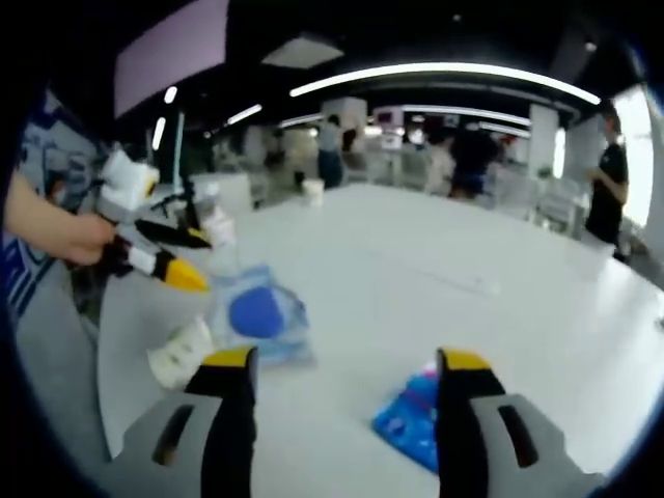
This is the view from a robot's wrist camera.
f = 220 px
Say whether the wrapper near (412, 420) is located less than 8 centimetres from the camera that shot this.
no
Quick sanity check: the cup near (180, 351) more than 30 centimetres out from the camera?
no
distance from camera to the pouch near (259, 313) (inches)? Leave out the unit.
11.0
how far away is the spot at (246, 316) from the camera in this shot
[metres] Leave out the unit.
0.271
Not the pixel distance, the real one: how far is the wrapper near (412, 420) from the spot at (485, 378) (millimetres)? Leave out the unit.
122
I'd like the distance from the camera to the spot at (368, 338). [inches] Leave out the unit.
10.1
